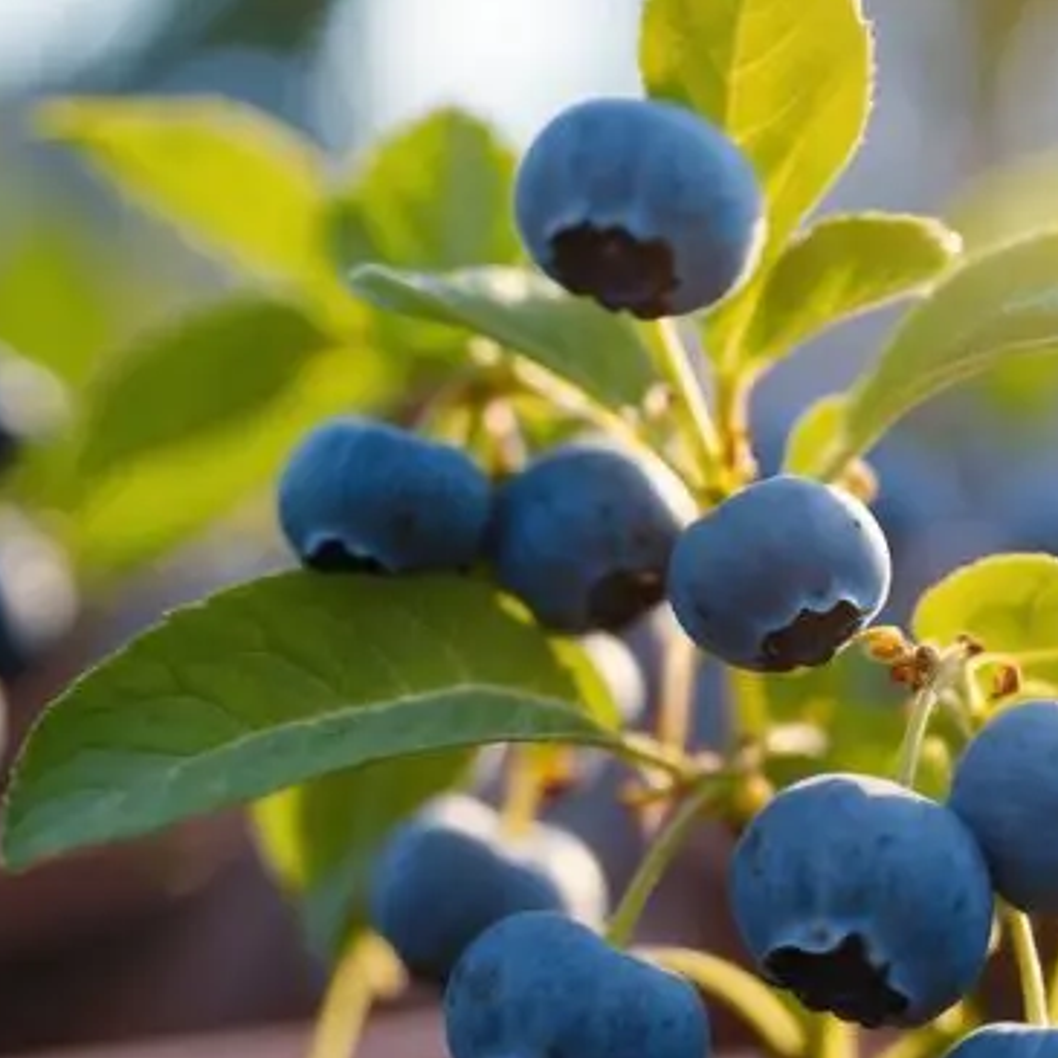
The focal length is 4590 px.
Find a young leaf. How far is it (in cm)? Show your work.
Location: (288, 702)
Edges: (15, 766), (572, 642)
Size in pixels = sqrt((572 - 15)^2 + (766 - 642)^2) = 571 px
Actual size: about 3.0 cm
Distance = focal length * actual size / size in pixels = 4590 * 3.0 / 571 = 24.1 cm
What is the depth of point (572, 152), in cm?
23.5
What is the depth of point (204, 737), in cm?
24.2
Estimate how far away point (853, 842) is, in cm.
22.4
